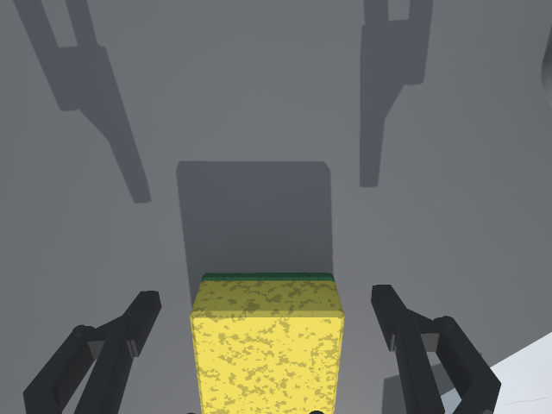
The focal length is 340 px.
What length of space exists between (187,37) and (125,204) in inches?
3.22

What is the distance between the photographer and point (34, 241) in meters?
0.172

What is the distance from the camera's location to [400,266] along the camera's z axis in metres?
0.179

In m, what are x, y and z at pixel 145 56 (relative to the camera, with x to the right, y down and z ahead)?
(-0.053, -0.061, 0.138)

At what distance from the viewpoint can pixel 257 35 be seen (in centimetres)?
13.5

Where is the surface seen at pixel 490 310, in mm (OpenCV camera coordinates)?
(121, 58, 192)

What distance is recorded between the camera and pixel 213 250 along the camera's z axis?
0.175 m

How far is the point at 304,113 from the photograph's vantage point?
147 millimetres

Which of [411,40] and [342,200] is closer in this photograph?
[411,40]

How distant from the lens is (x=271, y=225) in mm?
169

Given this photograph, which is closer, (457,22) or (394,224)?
(457,22)

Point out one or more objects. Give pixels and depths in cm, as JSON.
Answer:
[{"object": "sponge", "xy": [267, 342], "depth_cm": 15.7}]

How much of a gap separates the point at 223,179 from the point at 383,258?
92 mm

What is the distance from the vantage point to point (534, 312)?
19.3cm

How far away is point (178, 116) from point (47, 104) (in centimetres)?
5.6

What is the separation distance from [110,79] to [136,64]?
0.043ft

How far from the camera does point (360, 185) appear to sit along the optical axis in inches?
6.34

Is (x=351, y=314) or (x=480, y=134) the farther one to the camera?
(x=351, y=314)
